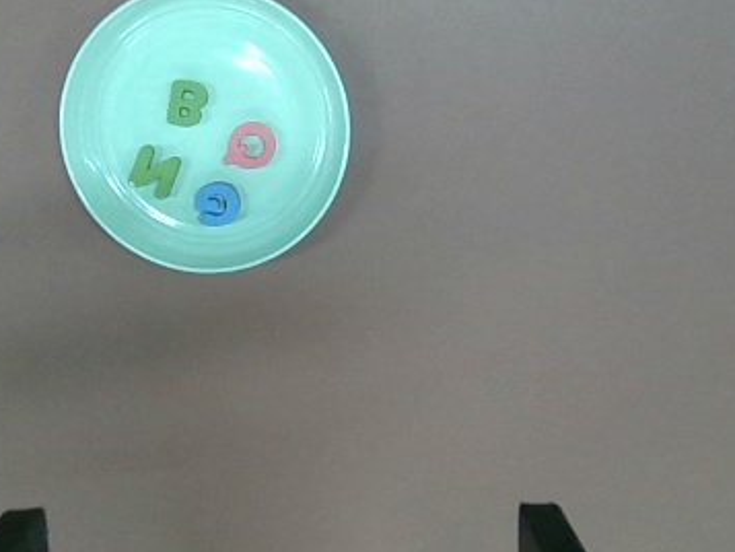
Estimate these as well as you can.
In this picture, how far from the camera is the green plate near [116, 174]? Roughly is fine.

approximately 56 cm

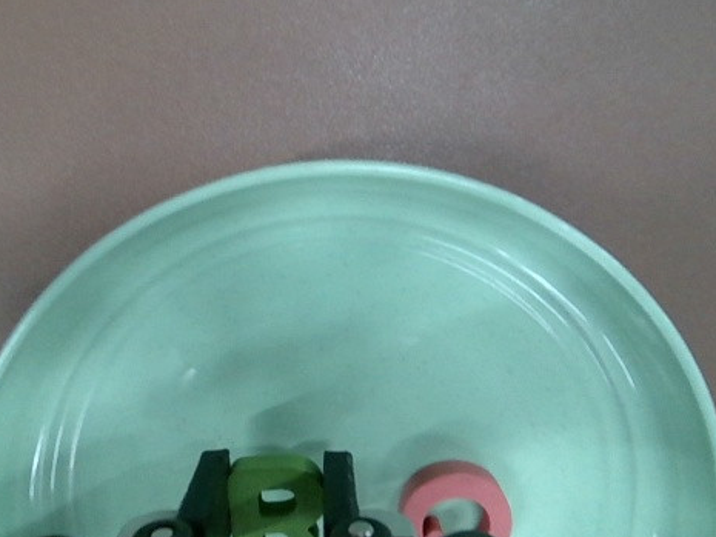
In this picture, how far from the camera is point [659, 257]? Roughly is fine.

approximately 17 cm

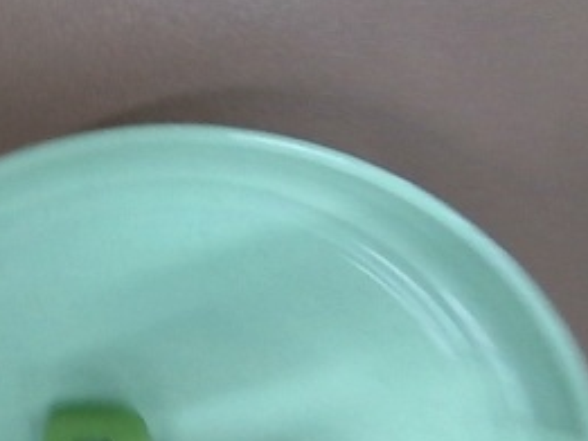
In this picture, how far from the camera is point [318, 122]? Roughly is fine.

approximately 20 cm

